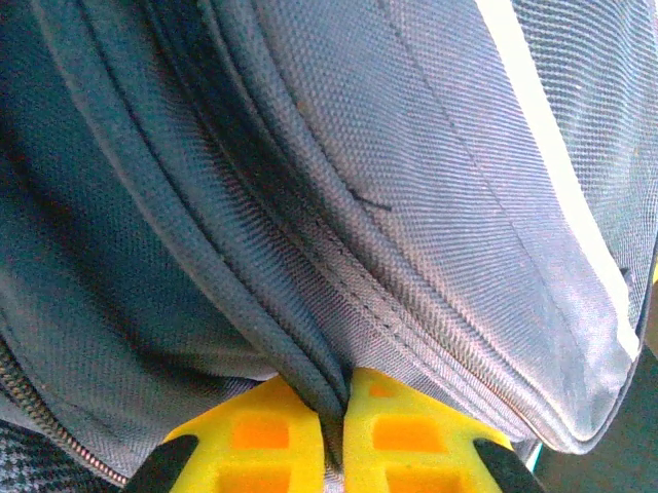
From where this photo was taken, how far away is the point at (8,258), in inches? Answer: 3.0 inches
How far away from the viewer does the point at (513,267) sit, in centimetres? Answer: 10.0 centimetres
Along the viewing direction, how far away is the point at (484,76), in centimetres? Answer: 8.3 centimetres
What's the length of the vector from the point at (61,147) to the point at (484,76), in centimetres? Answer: 8.4 centimetres
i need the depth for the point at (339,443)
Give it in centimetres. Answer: 7.8 centimetres
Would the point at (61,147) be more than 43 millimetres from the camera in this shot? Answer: yes
